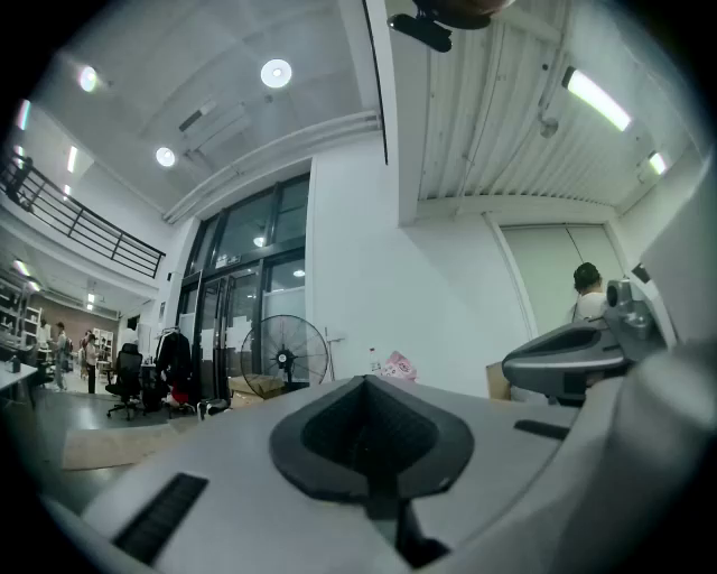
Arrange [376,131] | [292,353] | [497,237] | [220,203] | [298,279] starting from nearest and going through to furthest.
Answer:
[292,353], [497,237], [298,279], [376,131], [220,203]

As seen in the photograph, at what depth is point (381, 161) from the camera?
94.16 inches

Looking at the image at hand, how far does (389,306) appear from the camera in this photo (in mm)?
1632

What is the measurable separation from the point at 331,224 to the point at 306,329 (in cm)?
133.9

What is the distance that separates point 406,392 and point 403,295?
1.616m

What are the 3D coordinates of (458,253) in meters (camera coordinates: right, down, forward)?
(1.087, -0.381, 1.692)

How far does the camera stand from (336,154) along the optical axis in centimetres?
270.2

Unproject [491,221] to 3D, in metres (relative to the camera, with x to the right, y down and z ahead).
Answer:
(1.655, -0.848, 1.740)

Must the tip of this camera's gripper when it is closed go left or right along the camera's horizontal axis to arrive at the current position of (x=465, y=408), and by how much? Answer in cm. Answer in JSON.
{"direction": "right", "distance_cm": 3.7}

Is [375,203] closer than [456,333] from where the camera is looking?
No

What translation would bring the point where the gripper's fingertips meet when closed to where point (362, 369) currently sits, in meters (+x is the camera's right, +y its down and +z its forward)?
(0.013, 0.699, 1.368)

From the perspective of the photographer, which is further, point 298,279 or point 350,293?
point 298,279

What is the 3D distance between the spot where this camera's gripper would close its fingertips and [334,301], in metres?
1.658

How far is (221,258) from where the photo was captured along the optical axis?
2.738 m

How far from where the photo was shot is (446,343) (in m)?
1.435

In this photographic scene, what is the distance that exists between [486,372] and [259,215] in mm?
4402

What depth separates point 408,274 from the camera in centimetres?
170.8

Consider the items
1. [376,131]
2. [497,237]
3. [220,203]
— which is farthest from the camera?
[220,203]

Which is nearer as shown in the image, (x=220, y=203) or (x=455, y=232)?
(x=455, y=232)

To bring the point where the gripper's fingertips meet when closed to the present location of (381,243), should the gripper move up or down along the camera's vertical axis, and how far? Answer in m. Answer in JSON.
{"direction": "up", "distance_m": 0.560}

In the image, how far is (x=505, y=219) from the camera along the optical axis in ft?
5.980

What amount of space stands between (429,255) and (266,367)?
2.414m

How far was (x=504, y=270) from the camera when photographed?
1.552 m

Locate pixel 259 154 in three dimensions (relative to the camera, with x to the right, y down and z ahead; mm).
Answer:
(-2180, -2909, 2759)

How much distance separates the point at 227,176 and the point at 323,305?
410.0 centimetres

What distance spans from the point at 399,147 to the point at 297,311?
2.065 meters

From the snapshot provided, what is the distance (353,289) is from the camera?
1747 millimetres
